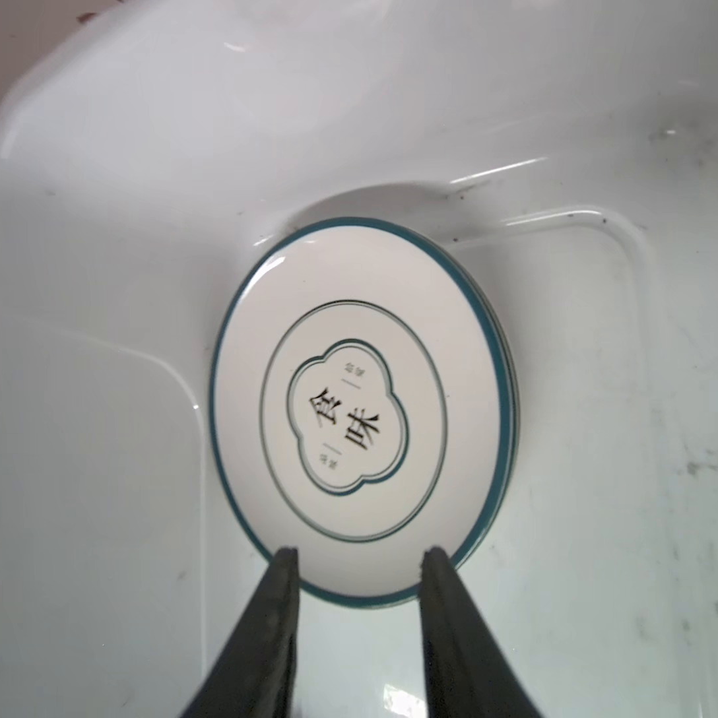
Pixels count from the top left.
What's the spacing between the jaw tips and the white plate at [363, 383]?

0.140 m.

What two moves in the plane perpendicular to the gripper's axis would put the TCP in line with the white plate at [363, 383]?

Right by 0.005 m / down by 0.048 m.

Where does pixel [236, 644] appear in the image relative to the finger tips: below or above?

Below.

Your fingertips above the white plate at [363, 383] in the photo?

No.

